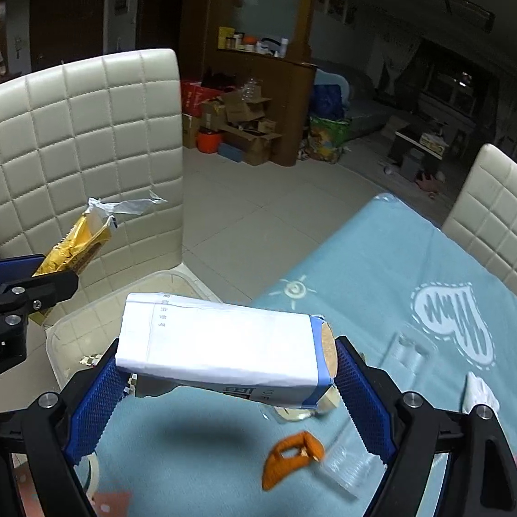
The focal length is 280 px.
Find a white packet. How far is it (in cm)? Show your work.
Pixel: (226, 344)
Edges: (223, 393), (230, 305)
Span in pixels = √((230 − 223)² + (393 − 305)²) = 88 px
True span ≈ 3.5 cm
Distance from the camera = focal length × true span ÷ span in pixels = 280 × 3.5 ÷ 88 = 11.1 cm
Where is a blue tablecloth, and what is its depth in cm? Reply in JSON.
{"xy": [391, 261], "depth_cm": 34.0}
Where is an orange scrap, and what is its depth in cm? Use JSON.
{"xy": [290, 463], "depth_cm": 16.1}
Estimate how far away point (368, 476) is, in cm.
16.4
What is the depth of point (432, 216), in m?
2.012
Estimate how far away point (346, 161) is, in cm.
246.7
